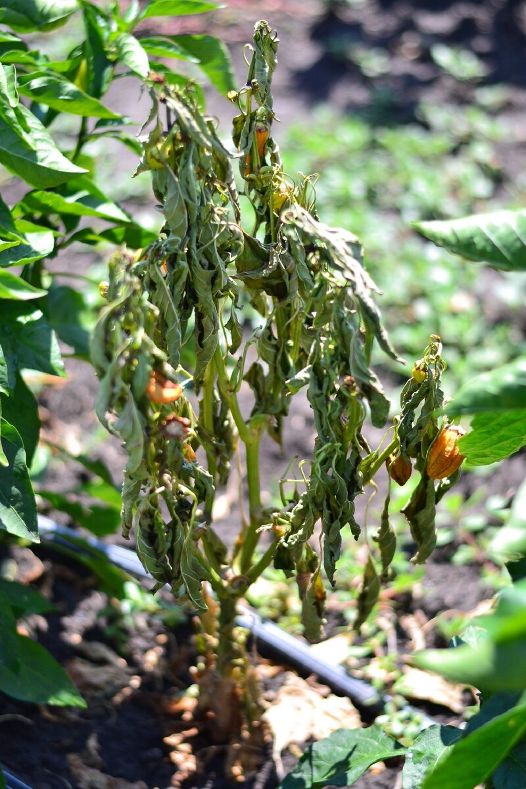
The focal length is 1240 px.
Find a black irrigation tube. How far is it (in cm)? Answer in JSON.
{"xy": [250, 622], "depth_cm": 101.3}
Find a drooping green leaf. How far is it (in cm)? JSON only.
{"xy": [62, 95], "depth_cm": 82.9}
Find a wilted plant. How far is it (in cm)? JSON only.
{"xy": [285, 363], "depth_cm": 81.9}
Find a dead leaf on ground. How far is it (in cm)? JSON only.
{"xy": [305, 715], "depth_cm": 94.8}
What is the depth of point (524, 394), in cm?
61.8
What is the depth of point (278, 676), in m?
1.003
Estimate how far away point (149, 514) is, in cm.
75.7
